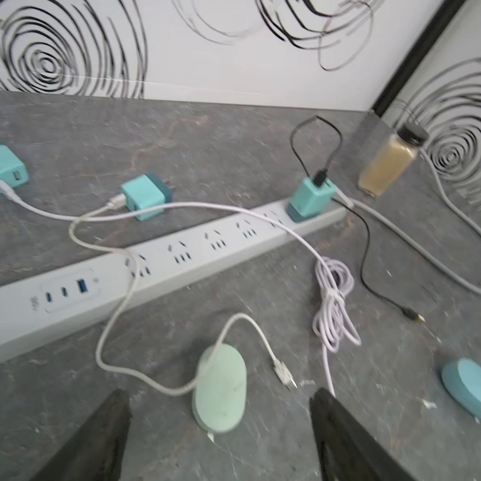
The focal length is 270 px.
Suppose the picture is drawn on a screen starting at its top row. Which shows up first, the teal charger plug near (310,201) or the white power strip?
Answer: the teal charger plug
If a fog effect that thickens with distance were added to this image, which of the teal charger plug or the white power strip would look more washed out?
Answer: the teal charger plug
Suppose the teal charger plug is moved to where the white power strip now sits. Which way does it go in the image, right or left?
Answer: left
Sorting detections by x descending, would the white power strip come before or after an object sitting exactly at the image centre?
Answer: after
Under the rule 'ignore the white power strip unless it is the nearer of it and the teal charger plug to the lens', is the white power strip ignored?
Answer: no
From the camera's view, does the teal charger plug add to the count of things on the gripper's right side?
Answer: yes
